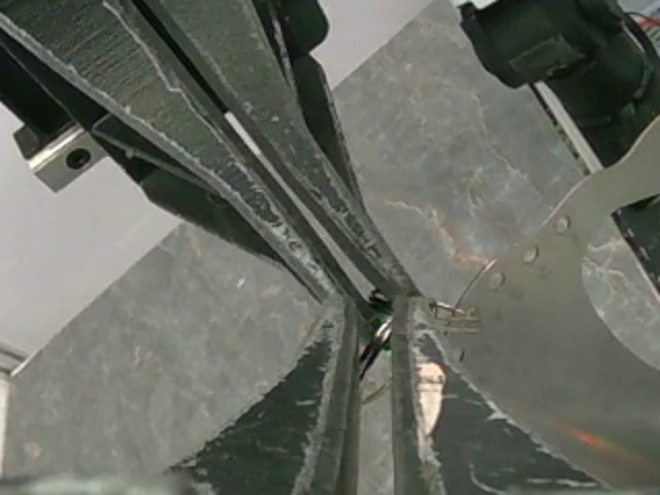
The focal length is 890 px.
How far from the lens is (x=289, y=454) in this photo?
87 millimetres

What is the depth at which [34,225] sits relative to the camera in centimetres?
100.8

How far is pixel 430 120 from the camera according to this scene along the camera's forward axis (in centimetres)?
77.6

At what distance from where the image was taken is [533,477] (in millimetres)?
79

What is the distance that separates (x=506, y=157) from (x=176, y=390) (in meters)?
0.382

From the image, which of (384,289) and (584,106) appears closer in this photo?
(384,289)

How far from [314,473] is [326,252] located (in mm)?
85

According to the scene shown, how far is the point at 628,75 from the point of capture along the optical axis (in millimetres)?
590

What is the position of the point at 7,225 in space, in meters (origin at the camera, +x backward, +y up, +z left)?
(-1.002, 0.025, 0.352)

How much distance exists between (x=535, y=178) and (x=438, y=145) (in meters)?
0.119

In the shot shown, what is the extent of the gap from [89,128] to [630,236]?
45.6 centimetres

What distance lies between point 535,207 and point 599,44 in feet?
0.454

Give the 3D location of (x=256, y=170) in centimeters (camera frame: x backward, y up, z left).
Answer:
(-16.2, 1.4, 1.3)

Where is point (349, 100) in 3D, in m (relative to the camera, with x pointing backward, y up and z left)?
(-0.876, 0.146, -0.021)

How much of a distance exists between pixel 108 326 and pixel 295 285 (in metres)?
0.292

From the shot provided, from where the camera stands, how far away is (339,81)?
3.061ft

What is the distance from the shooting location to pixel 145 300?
965 millimetres

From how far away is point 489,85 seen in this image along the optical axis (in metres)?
0.742

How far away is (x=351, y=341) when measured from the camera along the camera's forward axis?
126 millimetres
